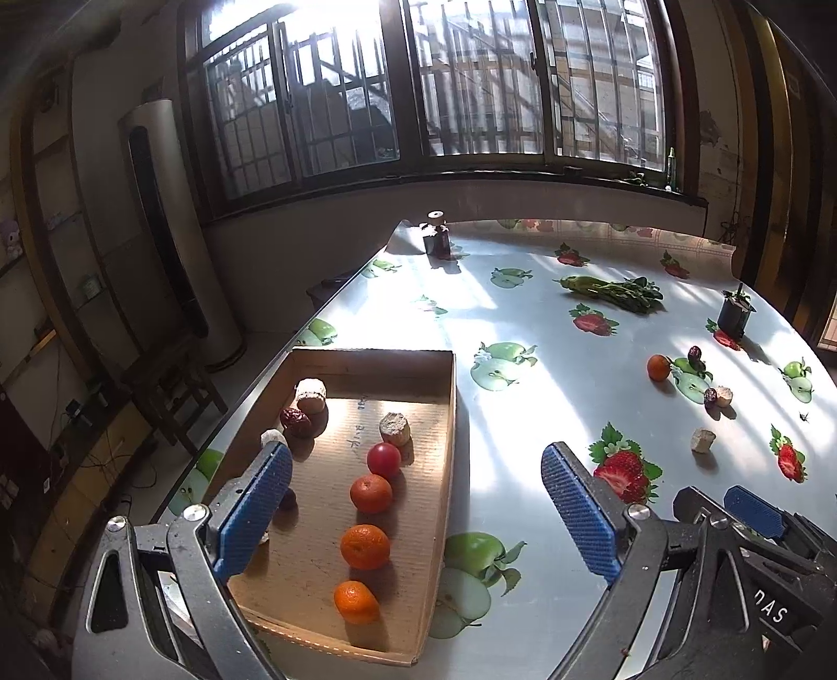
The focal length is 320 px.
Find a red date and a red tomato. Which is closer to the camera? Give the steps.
Red date: at (294, 421), depth ≈ 30.2 cm
Red tomato: at (382, 459), depth ≈ 25.8 cm
Compare the depths: 25.8 < 30.2
Closer to the camera: red tomato
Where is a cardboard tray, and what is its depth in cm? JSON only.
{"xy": [283, 593], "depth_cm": 18.3}
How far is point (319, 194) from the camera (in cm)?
137.3
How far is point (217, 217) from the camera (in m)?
1.606
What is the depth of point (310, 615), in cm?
16.9
